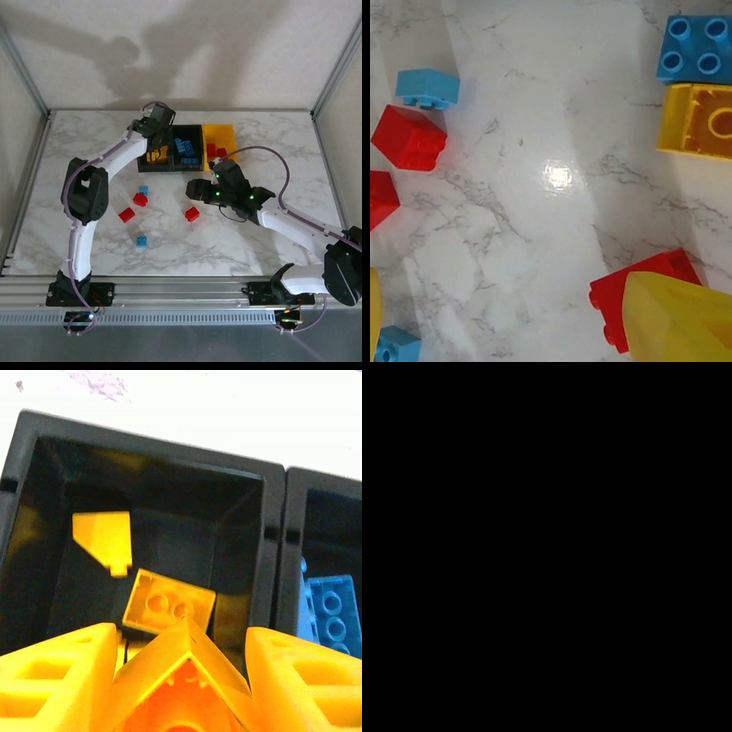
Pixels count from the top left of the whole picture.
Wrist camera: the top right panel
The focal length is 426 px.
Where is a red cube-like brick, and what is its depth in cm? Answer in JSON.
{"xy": [409, 136], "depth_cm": 28.5}
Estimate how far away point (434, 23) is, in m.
0.334
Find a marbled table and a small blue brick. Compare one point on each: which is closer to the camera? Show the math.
Marbled table: at (565, 179), depth ≈ 24.5 cm
Small blue brick: at (427, 89), depth ≈ 28.4 cm
Depths: 24.5 < 28.4
Closer: marbled table
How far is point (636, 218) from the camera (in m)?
0.217
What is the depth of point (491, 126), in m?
0.285
